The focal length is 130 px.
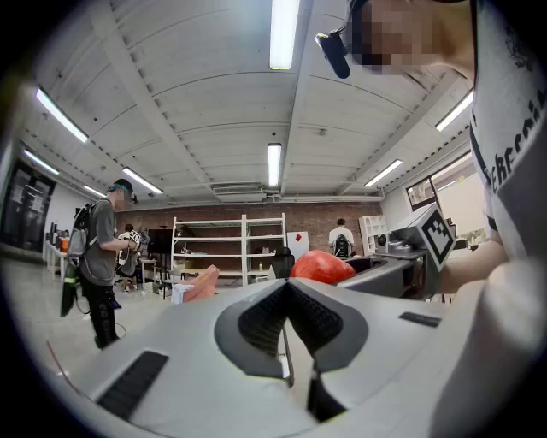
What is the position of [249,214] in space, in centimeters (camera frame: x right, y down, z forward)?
(-86.2, -5.3, 362.9)

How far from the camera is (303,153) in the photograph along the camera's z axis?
2.252 m

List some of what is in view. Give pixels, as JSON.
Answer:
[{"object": "backpack", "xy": [80, 240]}]

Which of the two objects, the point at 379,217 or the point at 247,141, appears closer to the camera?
the point at 247,141

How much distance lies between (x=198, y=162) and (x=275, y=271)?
2548 mm

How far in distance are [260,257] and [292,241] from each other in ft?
3.372

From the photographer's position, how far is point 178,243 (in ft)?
9.577

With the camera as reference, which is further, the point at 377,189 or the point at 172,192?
the point at 377,189

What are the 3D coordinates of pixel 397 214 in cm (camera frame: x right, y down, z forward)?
(368.8, -5.6, 318.2)

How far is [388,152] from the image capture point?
1.834 meters

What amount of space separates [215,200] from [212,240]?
1214 millimetres

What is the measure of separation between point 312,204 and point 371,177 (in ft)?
6.186

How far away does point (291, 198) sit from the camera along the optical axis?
3447mm

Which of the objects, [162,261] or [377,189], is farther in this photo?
[377,189]

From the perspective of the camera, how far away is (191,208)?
3543mm

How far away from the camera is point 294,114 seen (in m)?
1.233

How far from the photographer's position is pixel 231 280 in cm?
298.0

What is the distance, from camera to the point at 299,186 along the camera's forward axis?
3.515 metres
